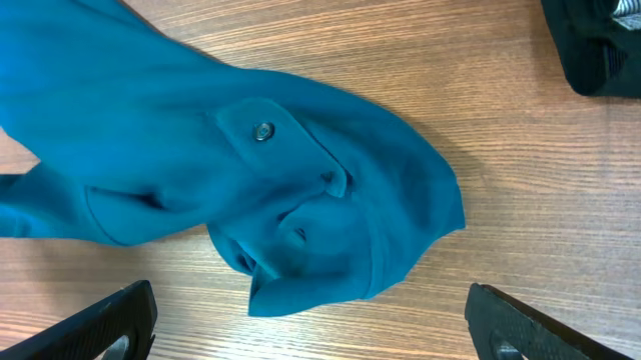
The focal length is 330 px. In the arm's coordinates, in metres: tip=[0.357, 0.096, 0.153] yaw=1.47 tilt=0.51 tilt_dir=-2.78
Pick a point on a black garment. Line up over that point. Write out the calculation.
Black garment: pixel (597, 43)
Where the gripper would land: (359, 242)
Gap right in the image ≈ 0.136 m
Gap up in the image ≈ 0.118 m
Image right, in the arm's axes = (cos(yaw), sin(yaw)) = (cos(1.47), sin(1.47)) = (0.101, 0.995)
Image up, in the arm's axes = (-sin(yaw), cos(yaw)) = (-0.995, 0.101)
Move = gap right * image right + gap up * image up = 0.136 * (0.101, 0.995) + 0.118 * (-0.995, 0.101) = (-0.104, 0.147) m
Goal = tip + move = (0.357, 0.096) + (-0.104, 0.147) = (0.253, 0.243) m
Distance to move = sqrt((-0.104)^2 + 0.147^2) = 0.180 m
Lined up to begin with (within 0.02 m)? 0.180 >= 0.02, so no
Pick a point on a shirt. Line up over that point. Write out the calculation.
Shirt: pixel (181, 141)
Where the gripper would land: (359, 242)
Gap right in the image ≈ -0.103 m
Gap up in the image ≈ 0.059 m
Image right, in the arm's axes = (cos(yaw), sin(yaw)) = (cos(1.47), sin(1.47)) = (0.101, 0.995)
Image up, in the arm's axes = (-sin(yaw), cos(yaw)) = (-0.995, 0.101)
Move = gap right * image right + gap up * image up = -0.103 * (0.101, 0.995) + 0.059 * (-0.995, 0.101) = (-0.069, -0.097) m
Goal = tip + move = (0.357, 0.096) + (-0.069, -0.097) = (0.288, -0.001) m
Distance to move = sqrt((-0.069)^2 + (-0.097)^2) = 0.119 m
Lined up to begin with (within 0.02 m)? 0.119 >= 0.02, so no
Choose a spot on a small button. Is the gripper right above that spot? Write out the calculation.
Small button: pixel (263, 130)
Where the gripper would land: (359, 242)
Gap right in the image ≈ -0.047 m
Gap up in the image ≈ 0.063 m
Image right, in the arm's axes = (cos(yaw), sin(yaw)) = (cos(1.47), sin(1.47)) = (0.101, 0.995)
Image up, in the arm's axes = (-sin(yaw), cos(yaw)) = (-0.995, 0.101)
Move = gap right * image right + gap up * image up = -0.047 * (0.101, 0.995) + 0.063 * (-0.995, 0.101) = (-0.067, -0.040) m
Goal = tip + move = (0.357, 0.096) + (-0.067, -0.040) = (0.290, 0.056) m
Distance to move = sqrt((-0.067)^2 + (-0.040)^2) = 0.078 m
Lined up (within 0.02 m)? 0.078 >= 0.02, so no
